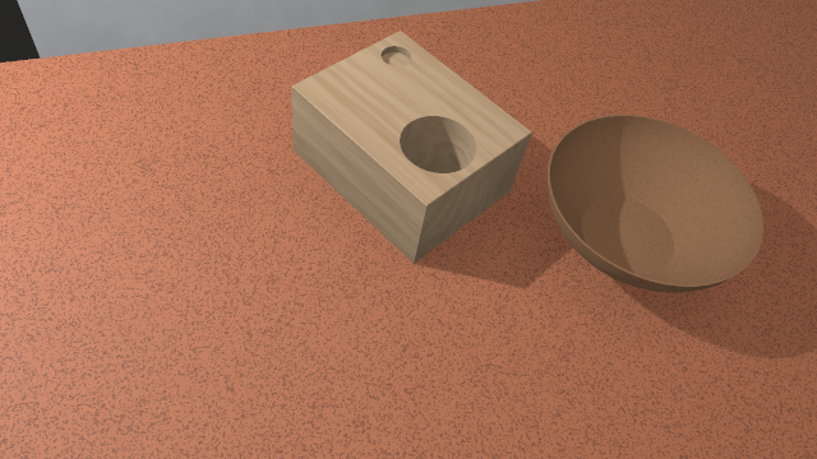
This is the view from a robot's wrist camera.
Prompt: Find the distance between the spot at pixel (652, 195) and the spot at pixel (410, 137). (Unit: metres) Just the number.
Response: 0.175

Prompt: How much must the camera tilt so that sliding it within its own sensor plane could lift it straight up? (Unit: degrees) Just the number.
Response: 53

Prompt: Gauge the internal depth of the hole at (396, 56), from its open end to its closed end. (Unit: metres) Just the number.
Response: 0.005

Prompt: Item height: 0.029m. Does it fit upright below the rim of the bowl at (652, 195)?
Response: yes

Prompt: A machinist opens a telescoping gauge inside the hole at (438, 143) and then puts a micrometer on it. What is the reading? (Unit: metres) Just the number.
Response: 0.046

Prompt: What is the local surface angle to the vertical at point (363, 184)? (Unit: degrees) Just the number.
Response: 0

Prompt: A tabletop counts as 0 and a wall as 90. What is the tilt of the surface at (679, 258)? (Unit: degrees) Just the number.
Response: 37

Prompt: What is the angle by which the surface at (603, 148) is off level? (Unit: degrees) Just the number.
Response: 53

